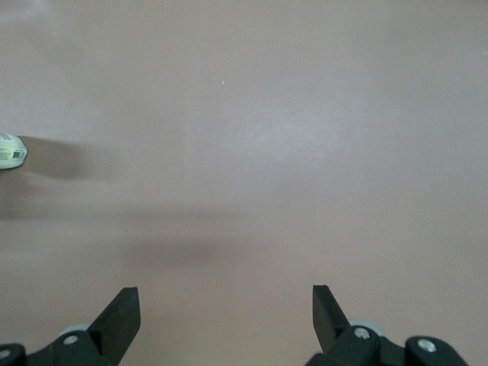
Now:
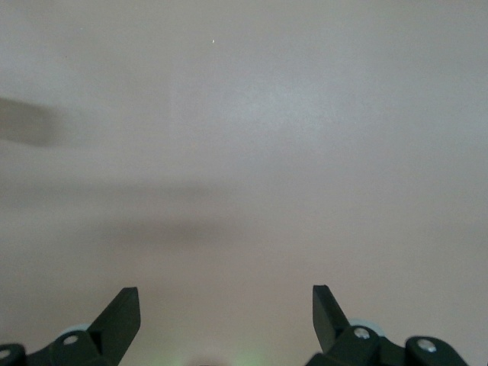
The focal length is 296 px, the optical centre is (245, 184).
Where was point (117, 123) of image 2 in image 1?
[136, 158]
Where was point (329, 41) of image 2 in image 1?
[328, 78]
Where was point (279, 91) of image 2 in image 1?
[284, 125]
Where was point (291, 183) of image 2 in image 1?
[298, 209]
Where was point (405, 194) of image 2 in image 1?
[408, 217]
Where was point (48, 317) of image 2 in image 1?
hidden
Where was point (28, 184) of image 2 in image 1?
[56, 214]
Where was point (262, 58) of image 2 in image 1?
[268, 95]
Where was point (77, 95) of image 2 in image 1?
[102, 133]
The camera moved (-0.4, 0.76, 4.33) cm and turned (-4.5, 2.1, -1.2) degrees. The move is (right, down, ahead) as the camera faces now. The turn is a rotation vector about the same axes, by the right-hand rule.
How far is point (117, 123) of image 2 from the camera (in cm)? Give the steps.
Match in image 1: (136, 158)
Lens distortion: small
With the camera's turn undone = (136, 158) rotated by (4.5, -2.1, 1.2) degrees = (123, 131)
Shift in y = 131 - 123 = 8 px, too small to triangulate
Estimated depth ~ 58.1 cm
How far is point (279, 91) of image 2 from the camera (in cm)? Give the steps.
Match in image 1: (284, 125)
Lens distortion: small
With the camera's turn undone = (284, 125) rotated by (4.5, -2.1, 1.2) degrees = (275, 101)
Shift in y = 101 - 91 = 10 px
Pixels from centre = 101 - 184 = -83 px
Depth = (focal length * move down - pixels from centre * move ahead) / shift = (296 * 0.76 - (-83) * 4.33) / 10 = (224.96 - (-359.39)) / 10 = 584.35 / 10 = 58.4 cm
